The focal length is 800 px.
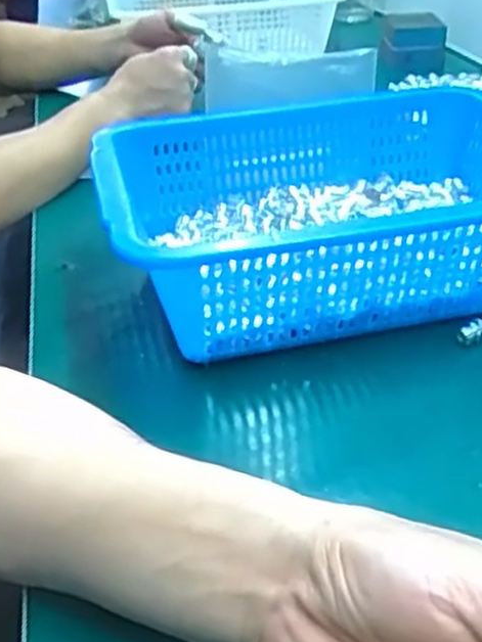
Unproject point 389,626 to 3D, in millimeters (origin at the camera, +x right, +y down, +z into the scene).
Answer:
(44, 91, 239)

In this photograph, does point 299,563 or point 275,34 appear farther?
point 275,34

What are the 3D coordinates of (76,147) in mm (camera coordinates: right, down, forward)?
(-143, -151, 701)

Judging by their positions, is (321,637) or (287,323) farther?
(287,323)

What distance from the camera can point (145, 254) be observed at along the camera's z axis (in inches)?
16.07

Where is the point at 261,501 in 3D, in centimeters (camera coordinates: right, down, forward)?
(0.7, 6.5, 28.9)

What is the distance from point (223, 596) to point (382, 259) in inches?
9.29

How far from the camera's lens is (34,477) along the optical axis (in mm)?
323

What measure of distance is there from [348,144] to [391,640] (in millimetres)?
451

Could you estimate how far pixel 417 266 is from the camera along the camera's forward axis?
0.468 m

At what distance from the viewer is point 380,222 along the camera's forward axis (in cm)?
42.0

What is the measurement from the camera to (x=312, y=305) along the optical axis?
0.467m

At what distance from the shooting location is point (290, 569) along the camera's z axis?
0.870 feet

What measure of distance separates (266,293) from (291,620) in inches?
8.82

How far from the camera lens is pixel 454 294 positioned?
0.494 meters

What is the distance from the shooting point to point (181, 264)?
40.6 centimetres

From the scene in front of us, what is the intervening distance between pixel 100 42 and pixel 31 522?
2.502 ft

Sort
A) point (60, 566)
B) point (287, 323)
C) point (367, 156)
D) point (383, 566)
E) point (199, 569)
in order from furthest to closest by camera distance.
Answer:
point (367, 156)
point (287, 323)
point (60, 566)
point (199, 569)
point (383, 566)

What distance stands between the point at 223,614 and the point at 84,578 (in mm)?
65

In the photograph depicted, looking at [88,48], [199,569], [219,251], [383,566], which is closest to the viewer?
[383,566]

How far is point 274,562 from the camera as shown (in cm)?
27.0

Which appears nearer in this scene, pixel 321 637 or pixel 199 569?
pixel 321 637

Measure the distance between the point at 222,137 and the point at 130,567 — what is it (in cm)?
37.5
